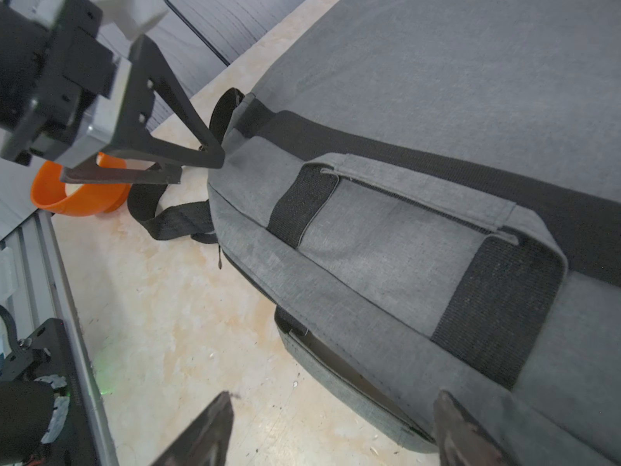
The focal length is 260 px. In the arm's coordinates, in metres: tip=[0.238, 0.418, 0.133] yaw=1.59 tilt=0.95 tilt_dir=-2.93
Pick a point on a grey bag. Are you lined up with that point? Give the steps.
Grey bag: pixel (461, 188)
Going straight down, the gripper lands at: (352, 389)
Gap right in the picture ≈ 0.063 m
Gap up in the picture ≈ 0.090 m
Picture right, in the arm's axes = (cos(yaw), sin(yaw)) = (cos(1.59), sin(1.59)) = (-0.019, 1.000)
Picture up, in the arm's axes = (-sin(yaw), cos(yaw)) = (-1.000, -0.019)
Move = gap right × picture right + gap up × picture up = 0.063 × (-0.019, 1.000) + 0.090 × (-1.000, -0.019) = (-0.091, 0.061) m
Target = tip + move = (0.238, 0.418) + (-0.091, 0.061) = (0.147, 0.479) m
Length of the move = √((-0.091)² + 0.061²) = 0.110 m
Lined up (within 0.02 m)? 0.110 ≥ 0.02, so no
